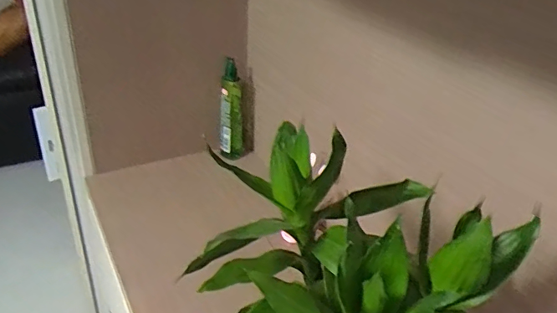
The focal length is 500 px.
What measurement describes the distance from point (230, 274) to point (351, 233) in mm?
101

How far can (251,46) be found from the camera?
0.861 meters

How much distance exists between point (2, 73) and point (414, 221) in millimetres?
1308

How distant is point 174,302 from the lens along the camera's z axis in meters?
0.647

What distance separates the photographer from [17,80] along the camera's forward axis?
5.117 feet

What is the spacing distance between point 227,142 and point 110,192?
231 mm

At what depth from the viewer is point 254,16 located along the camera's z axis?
824 millimetres

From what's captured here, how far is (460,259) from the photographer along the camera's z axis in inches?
13.24

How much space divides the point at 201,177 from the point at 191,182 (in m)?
0.023

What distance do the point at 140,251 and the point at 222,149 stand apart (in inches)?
10.48

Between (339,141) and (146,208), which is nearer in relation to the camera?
(339,141)

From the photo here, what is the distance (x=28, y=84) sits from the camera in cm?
162.2

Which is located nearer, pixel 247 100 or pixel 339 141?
pixel 339 141

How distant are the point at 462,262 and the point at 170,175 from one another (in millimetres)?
724

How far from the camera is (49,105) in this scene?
0.952 meters

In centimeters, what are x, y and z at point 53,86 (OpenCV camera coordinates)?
(-40.0, -12.4, 88.6)

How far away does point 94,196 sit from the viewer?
2.851 feet

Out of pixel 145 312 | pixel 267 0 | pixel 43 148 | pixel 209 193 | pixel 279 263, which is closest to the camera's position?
pixel 279 263

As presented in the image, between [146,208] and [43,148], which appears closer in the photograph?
[146,208]

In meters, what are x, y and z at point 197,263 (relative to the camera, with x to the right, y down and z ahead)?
(-0.071, 0.094, 0.440)

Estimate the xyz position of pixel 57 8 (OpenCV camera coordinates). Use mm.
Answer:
(-256, -171, 575)

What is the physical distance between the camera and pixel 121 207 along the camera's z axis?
3.035ft

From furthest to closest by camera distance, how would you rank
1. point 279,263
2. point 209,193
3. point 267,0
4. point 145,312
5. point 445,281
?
point 209,193 > point 267,0 > point 145,312 > point 279,263 > point 445,281
